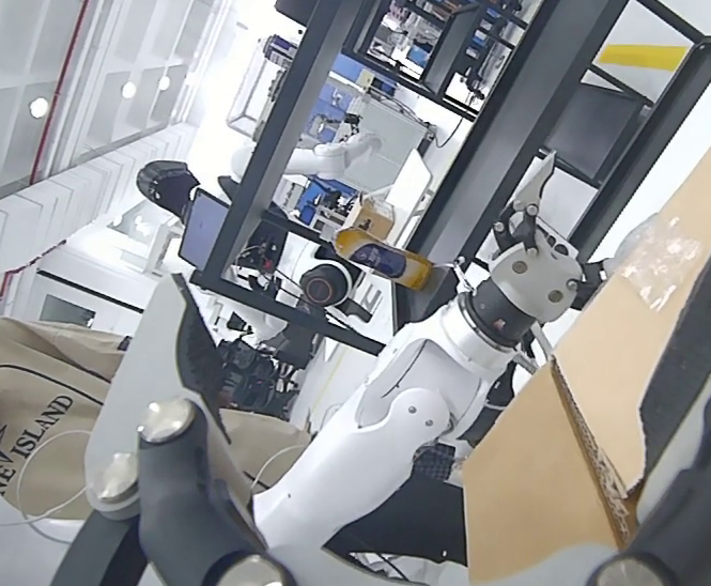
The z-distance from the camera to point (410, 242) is 1.09 m.
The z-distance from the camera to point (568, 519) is 0.28 m.
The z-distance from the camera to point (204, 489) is 0.08 m.
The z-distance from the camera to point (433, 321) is 0.48 m.
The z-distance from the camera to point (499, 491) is 0.36 m.
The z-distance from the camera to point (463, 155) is 1.00 m.
